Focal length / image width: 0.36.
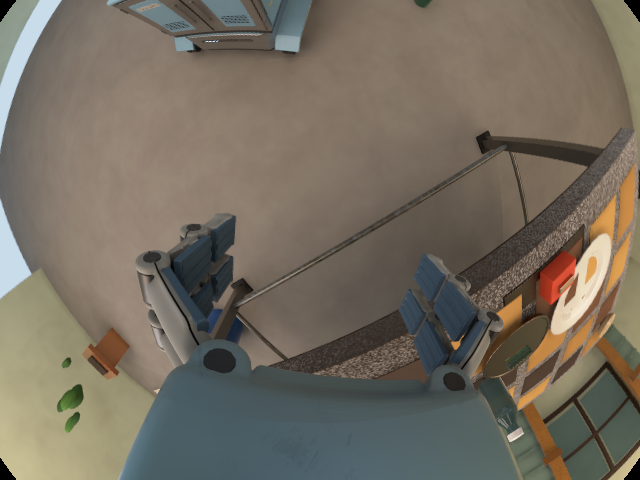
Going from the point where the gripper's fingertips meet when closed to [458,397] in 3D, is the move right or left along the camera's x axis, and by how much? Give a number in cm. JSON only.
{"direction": "right", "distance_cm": 3.2}

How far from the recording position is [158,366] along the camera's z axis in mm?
1545

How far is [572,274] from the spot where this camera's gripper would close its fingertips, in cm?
41.8

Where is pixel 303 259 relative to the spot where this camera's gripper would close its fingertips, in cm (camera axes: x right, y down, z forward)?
(-8.2, 7.4, 95.4)

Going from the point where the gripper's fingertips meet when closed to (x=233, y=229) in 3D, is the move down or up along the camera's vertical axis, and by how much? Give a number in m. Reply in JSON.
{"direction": "up", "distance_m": 0.024}

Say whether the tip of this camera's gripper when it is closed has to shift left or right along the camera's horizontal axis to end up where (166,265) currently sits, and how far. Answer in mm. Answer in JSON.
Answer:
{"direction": "left", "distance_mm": 61}

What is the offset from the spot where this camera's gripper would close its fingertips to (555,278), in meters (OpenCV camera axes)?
(0.361, 0.042, 0.078)

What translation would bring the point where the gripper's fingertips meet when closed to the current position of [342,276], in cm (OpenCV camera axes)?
(10.7, 16.2, 99.0)

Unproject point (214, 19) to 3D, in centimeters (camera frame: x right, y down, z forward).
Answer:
(-30.5, -63.8, 40.8)

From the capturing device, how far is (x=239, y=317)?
1.009 meters

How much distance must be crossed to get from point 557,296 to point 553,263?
0.059 metres

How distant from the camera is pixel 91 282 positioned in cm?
121.3

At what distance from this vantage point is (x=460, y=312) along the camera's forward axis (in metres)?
0.093

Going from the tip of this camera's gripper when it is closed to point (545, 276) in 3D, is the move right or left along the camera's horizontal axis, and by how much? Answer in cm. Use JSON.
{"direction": "right", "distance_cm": 35.4}

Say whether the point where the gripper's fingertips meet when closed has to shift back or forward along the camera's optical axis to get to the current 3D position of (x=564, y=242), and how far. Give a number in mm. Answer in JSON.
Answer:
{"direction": "forward", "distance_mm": 94}

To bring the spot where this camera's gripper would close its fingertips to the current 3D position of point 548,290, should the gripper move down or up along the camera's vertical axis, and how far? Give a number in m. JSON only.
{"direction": "down", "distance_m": 0.064}

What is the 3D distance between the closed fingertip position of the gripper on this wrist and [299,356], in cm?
30.1

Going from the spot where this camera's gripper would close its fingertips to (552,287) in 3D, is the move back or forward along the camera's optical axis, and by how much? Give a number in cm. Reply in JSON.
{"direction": "forward", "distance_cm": 8.2}

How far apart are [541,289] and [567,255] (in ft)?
0.249

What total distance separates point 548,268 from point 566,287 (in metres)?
0.052
